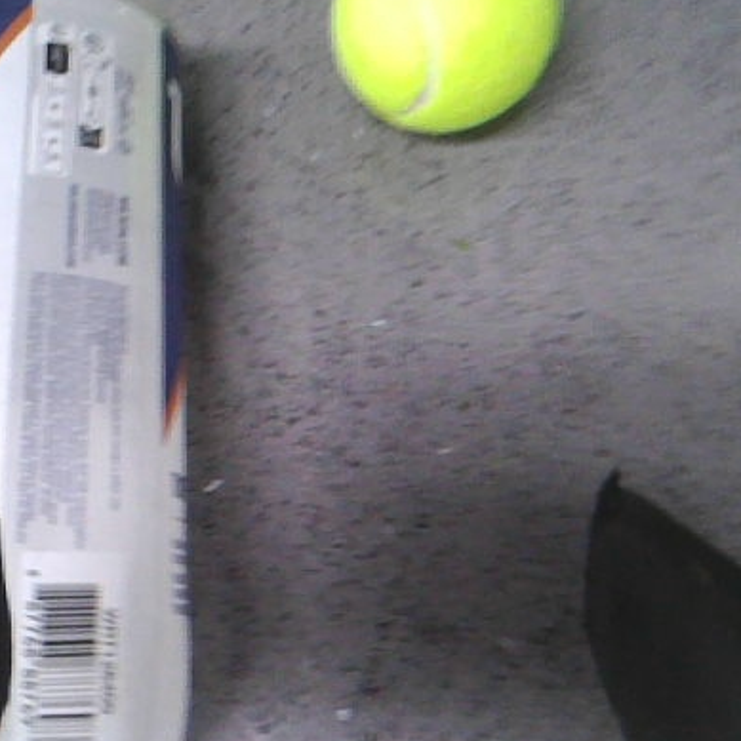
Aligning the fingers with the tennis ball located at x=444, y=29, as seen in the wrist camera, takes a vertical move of two inches up.
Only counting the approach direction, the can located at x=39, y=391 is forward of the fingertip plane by four inches.
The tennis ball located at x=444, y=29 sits ten inches from the camera.
